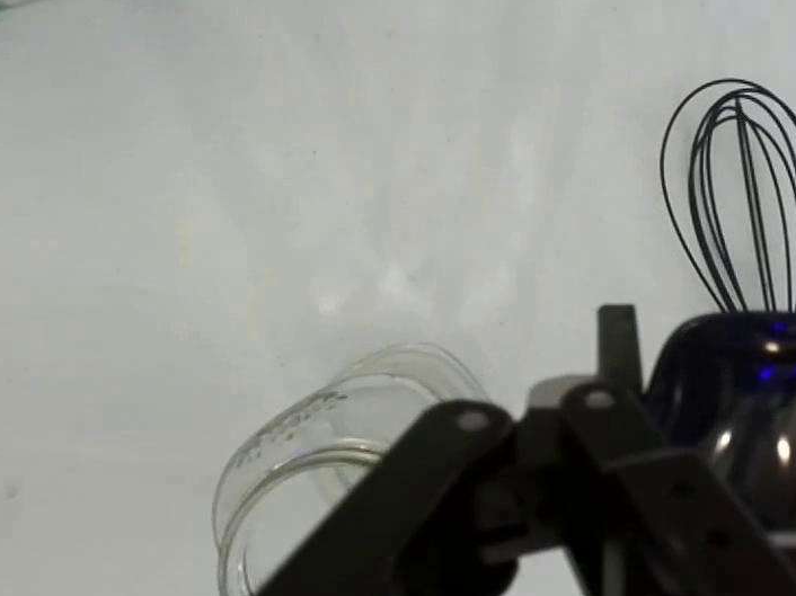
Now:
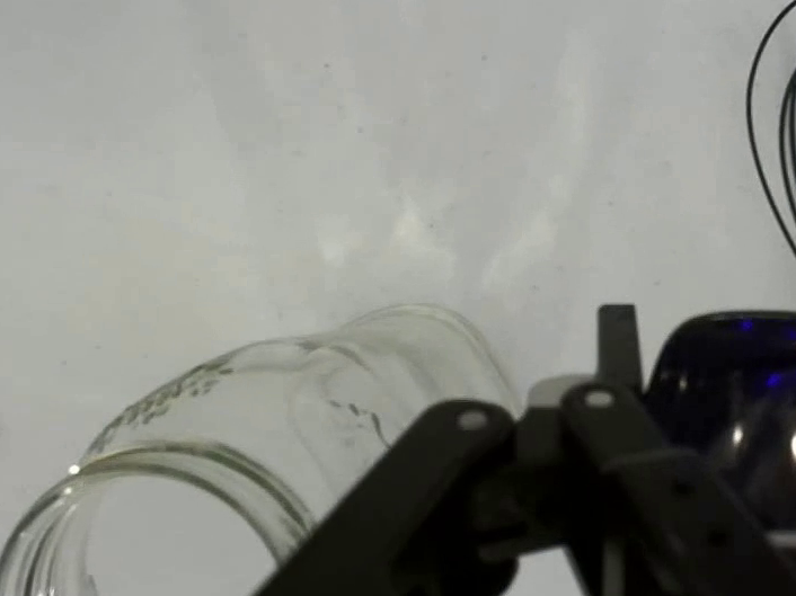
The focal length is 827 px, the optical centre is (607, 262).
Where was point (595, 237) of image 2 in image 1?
[548, 281]
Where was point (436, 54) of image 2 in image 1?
[408, 140]
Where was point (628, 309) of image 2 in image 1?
on the gripper
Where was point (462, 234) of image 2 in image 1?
[439, 286]
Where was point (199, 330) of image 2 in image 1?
[208, 383]
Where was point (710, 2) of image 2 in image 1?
[626, 95]
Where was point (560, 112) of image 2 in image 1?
[514, 183]
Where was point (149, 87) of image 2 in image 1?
[152, 175]
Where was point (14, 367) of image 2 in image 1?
[27, 431]
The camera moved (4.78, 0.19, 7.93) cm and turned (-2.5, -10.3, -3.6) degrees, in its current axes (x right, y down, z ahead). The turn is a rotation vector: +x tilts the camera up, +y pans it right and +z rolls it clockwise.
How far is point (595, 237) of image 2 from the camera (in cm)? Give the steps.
In image 1: (548, 281)
Lens distortion: small
With the camera's turn undone = (548, 281) rotated by (2.5, 10.3, 3.6) degrees = (697, 246)
Disparity in x = 697 − 595 = 102 px
Pixels from centre = 697 − 607 = 90 px
Depth = (focal length × move right − pixels from centre × move ahead) / disparity = (827 × 4.78 − 90 × 7.93) / 102 = (3953.06 − 713.7) / 102 = 3239.36 / 102 = 31.8 cm
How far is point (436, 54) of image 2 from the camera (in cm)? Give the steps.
In image 1: (408, 140)
Lens distortion: small
With the camera's turn undone = (408, 140) rotated by (2.5, 10.3, 3.6) degrees = (568, 99)
Disparity in x = 568 − 436 = 132 px
Pixels from centre = 568 − 607 = -39 px
Depth = (focal length × move right − pixels from centre × move ahead) / disparity = (827 × 4.78 − (-39) × 7.93) / 132 = (3953.06 − (-309.27)) / 132 = 4262.33 / 132 = 32.3 cm
